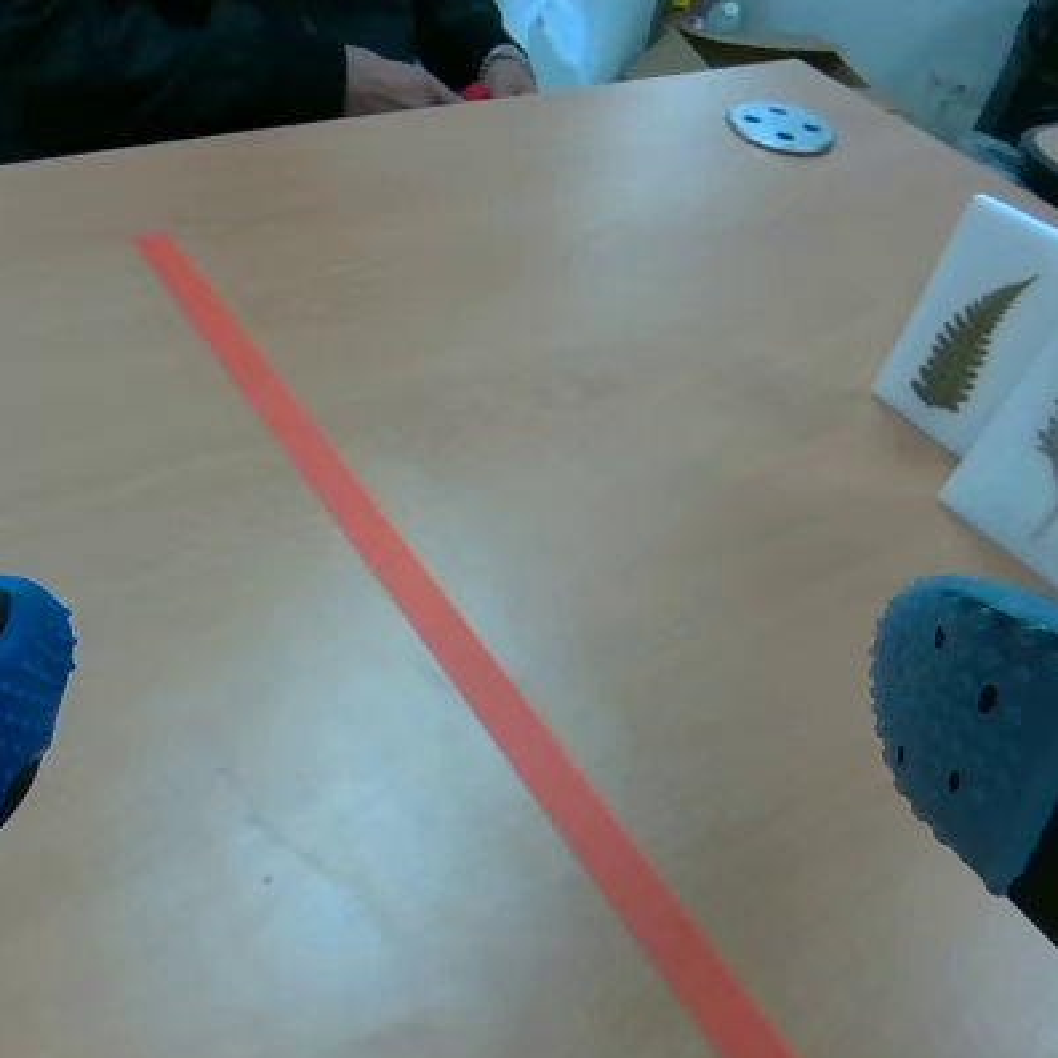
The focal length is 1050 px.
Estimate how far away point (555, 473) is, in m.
0.44
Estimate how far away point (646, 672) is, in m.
0.38
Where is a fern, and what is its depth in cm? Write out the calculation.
Position in the image: (947, 379)
Endpoints: (930, 407), (997, 289)
Size in the image = √((997 − 930)² + (407 − 289)²) = 136 px
Real size ≈ 5.8 cm
Distance from the camera = focal length × real size ÷ size in the image = 1050 × 5.8 ÷ 136 = 44.8 cm
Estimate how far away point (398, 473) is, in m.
0.43
